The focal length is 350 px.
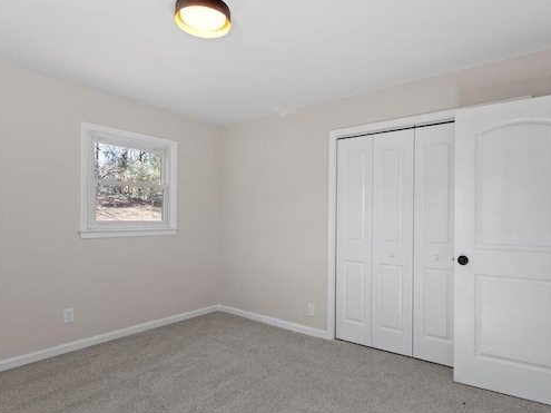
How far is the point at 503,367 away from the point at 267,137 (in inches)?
124

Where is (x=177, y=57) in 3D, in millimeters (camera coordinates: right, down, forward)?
(-756, -1148, 2752)

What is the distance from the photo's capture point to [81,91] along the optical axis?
11.0 ft

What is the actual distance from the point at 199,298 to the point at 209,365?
5.15 ft

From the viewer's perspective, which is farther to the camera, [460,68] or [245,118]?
[245,118]

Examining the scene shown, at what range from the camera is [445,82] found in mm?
2976

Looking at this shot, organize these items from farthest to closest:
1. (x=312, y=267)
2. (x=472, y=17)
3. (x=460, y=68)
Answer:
(x=312, y=267), (x=460, y=68), (x=472, y=17)

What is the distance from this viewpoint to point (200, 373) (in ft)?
8.93

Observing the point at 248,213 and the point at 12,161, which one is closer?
the point at 12,161

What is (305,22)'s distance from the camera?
2.27 meters

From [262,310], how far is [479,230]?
255 centimetres

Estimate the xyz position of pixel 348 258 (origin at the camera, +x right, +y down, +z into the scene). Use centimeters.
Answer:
(74, 53, 352)

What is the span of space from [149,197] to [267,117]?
5.43 feet

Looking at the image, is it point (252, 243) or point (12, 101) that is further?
point (252, 243)

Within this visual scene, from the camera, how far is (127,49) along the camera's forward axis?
2.63 meters

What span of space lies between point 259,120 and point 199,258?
186 centimetres

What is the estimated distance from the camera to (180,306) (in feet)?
13.6

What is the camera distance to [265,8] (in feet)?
6.96

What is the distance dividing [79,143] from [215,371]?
7.89ft

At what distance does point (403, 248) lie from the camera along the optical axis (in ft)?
10.4

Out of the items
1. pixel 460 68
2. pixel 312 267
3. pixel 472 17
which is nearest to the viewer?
pixel 472 17

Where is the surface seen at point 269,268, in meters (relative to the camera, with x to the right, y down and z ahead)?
(-0.07, 0.74, 4.14)

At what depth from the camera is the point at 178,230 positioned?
164 inches
